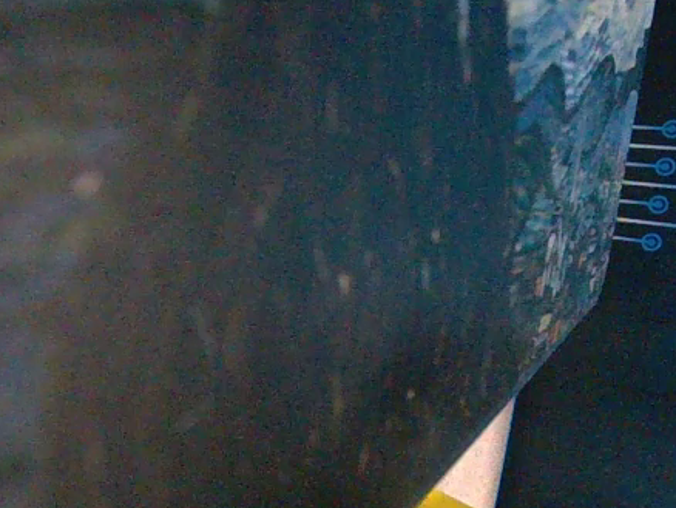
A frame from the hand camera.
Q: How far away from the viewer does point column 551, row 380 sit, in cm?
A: Around 61.7 cm.
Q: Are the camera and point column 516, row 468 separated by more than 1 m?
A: No.
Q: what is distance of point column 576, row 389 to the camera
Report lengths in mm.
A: Around 605 mm.
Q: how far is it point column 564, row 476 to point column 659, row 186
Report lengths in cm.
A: Around 30.3 cm.
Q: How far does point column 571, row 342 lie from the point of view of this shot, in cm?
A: Around 61.2 cm.
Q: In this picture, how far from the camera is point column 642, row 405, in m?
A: Around 0.579 m.
